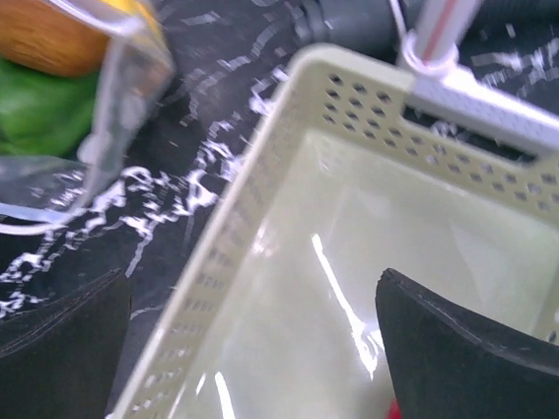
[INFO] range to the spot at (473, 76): 30.1 cm
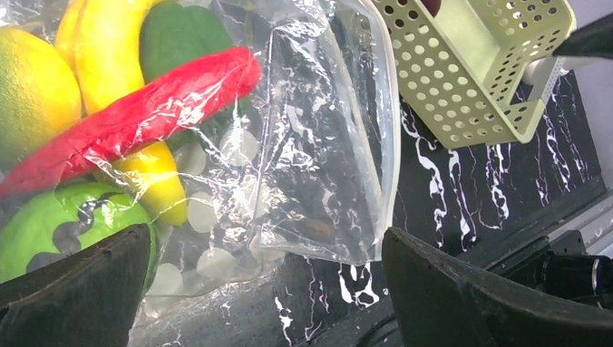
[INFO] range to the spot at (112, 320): 10.9 cm
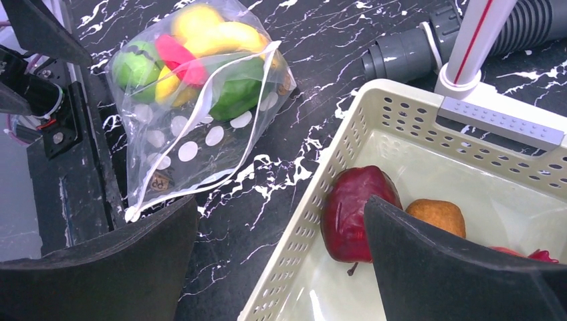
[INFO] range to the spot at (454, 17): 26.6 cm
